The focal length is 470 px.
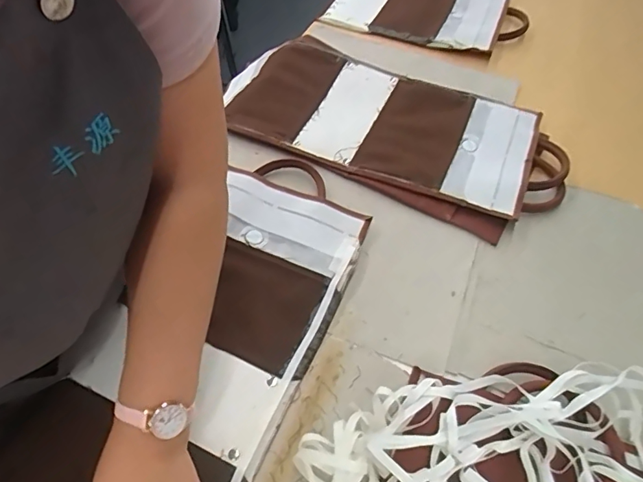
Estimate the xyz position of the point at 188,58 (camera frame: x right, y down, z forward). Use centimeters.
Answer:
(-7.8, -10.7, 27.7)

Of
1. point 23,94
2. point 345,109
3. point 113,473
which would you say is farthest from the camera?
point 345,109

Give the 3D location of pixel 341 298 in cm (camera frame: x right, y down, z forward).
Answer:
(2.2, 6.3, 52.2)

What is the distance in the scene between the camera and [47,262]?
0.856 feet

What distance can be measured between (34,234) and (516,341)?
18.11 inches

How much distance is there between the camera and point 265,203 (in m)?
0.585

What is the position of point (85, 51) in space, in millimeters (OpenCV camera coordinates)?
(-105, -84, 208)

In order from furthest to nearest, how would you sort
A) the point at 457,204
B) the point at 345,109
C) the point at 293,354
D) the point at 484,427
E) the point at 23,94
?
1. the point at 345,109
2. the point at 457,204
3. the point at 293,354
4. the point at 484,427
5. the point at 23,94

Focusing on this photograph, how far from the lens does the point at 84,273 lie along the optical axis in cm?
28.9

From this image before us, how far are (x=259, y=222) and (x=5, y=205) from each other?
36.1cm

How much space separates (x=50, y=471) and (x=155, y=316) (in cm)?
18.7

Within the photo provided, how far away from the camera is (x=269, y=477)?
416 mm

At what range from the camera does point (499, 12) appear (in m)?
0.900

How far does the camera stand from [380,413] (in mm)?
422

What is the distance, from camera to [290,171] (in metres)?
0.632

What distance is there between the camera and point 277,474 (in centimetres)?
41.9

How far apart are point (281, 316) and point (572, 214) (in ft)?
1.371

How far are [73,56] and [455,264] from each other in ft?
1.485

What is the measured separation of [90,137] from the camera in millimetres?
231

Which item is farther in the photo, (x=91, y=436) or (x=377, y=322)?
(x=377, y=322)

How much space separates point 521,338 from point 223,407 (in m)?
0.319

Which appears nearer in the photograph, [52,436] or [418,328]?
[52,436]

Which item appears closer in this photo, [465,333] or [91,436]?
[91,436]
